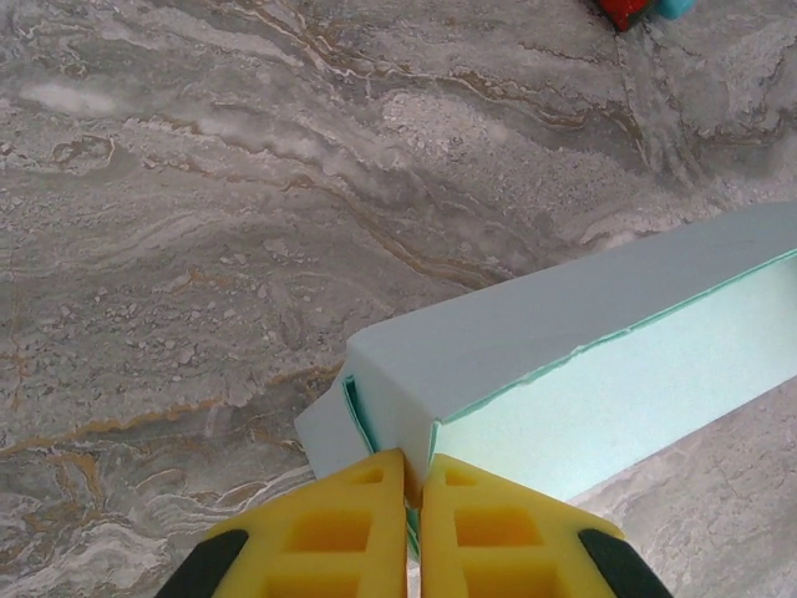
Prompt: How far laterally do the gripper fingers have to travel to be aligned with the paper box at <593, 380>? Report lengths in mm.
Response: 41 mm to the right

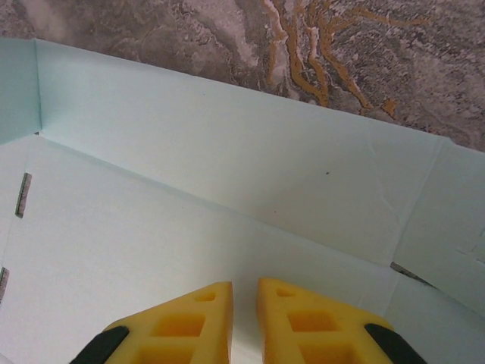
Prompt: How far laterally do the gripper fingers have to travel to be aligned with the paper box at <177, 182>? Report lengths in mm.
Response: 24 mm to the left

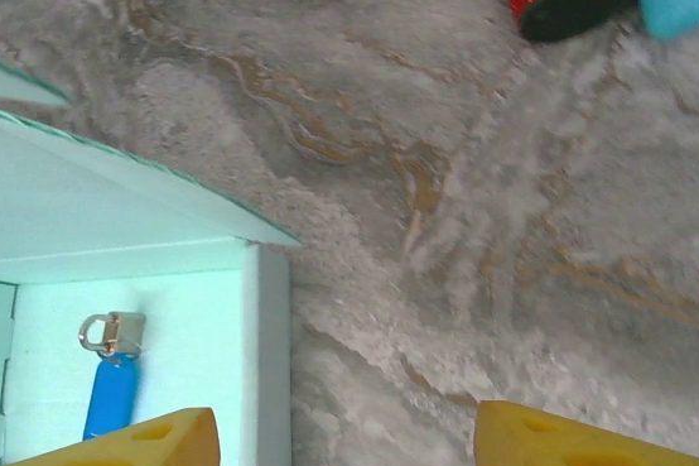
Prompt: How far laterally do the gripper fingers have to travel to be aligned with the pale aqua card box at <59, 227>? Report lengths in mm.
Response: 92 mm to the left

